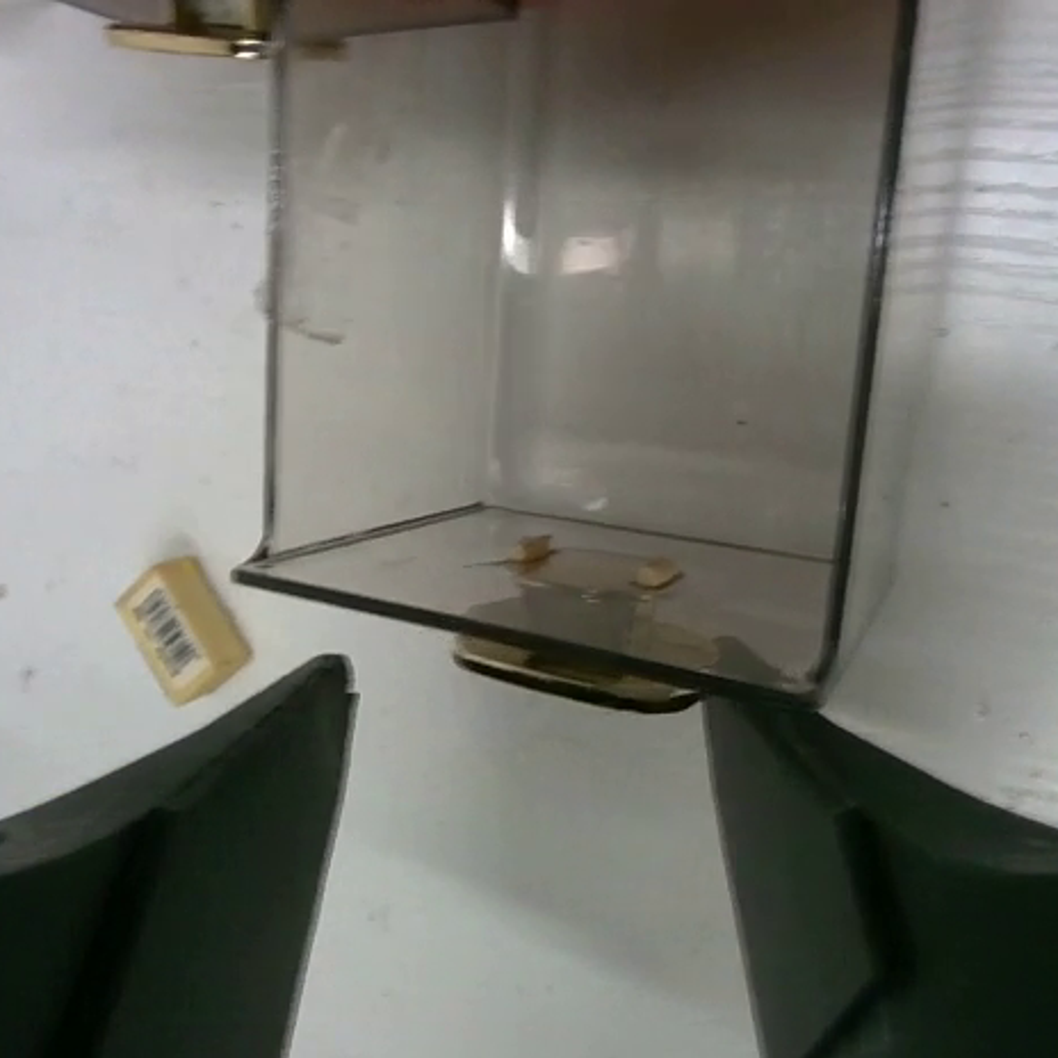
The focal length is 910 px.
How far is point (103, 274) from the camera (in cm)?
22.7
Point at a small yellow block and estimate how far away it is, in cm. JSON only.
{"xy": [192, 644], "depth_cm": 22.7}
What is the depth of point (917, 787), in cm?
8.8
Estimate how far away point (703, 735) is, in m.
0.181
